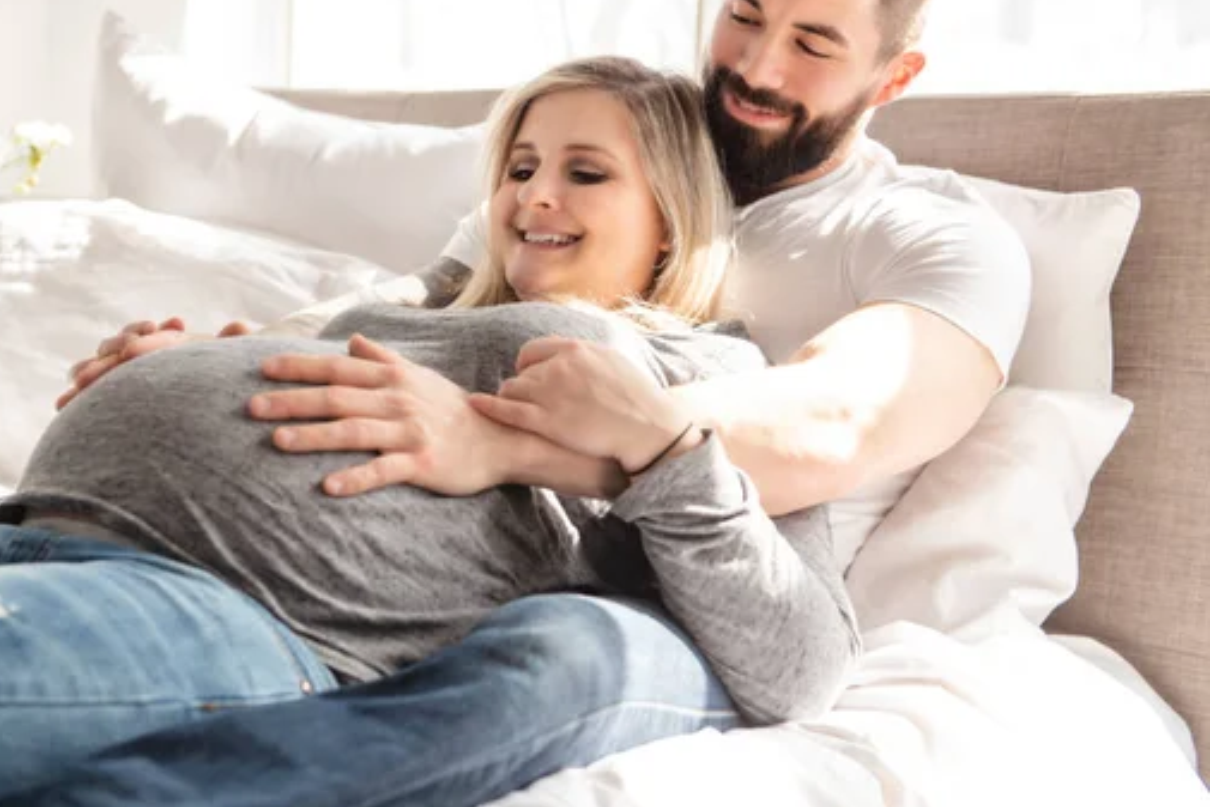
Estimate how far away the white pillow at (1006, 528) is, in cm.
167.7
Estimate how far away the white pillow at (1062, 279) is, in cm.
177.8
